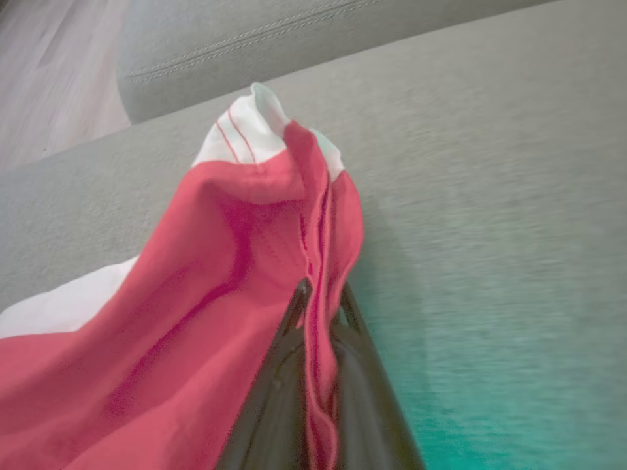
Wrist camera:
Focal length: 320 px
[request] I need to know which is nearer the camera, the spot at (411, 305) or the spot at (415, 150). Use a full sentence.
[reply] Comparing the spot at (411, 305) with the spot at (415, 150), the nearer to the camera is the spot at (411, 305).
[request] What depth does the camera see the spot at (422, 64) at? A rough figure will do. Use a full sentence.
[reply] The spot at (422, 64) sits 7in from the camera.
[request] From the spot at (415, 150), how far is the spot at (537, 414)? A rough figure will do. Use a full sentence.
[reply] Measured in 3D, the distance from the spot at (415, 150) to the spot at (537, 414) is 4in.
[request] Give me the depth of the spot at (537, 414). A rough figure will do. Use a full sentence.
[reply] Relative to the camera, the spot at (537, 414) sits at a depth of 3in.
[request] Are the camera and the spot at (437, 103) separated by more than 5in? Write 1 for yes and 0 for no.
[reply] 1
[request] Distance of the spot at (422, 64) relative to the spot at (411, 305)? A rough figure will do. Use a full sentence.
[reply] In the real scene, the spot at (411, 305) and the spot at (422, 64) are separated by 5in, point to point.
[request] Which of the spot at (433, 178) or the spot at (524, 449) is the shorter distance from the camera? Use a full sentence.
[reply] Depth-wise, of the spot at (433, 178) and the spot at (524, 449), the nearer is the spot at (524, 449).
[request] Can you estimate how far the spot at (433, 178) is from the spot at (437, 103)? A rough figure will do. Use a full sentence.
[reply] The actual distance between the spot at (437, 103) and the spot at (433, 178) is close to 2in.
